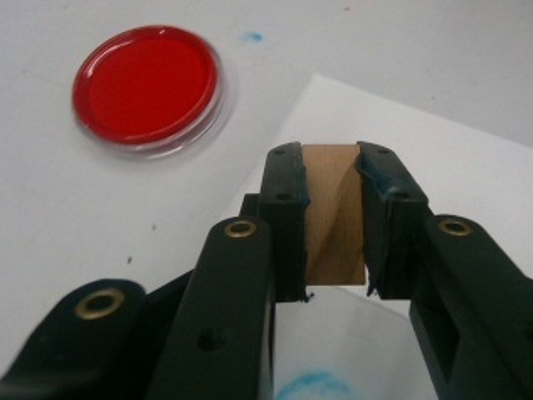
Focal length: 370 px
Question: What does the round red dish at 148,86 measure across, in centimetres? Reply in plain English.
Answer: That'd be about 7.7 centimetres.

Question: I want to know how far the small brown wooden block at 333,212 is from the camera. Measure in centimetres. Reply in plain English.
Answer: Estimated at 10.3 centimetres.

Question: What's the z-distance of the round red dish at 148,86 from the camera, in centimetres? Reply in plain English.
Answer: 19.2 centimetres, roughly.

